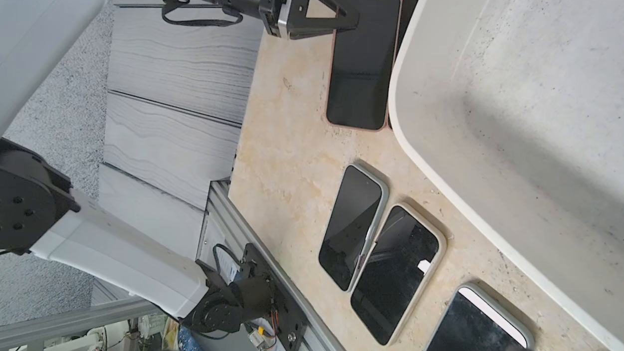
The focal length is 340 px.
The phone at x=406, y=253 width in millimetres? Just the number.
77

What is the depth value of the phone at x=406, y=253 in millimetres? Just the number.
367

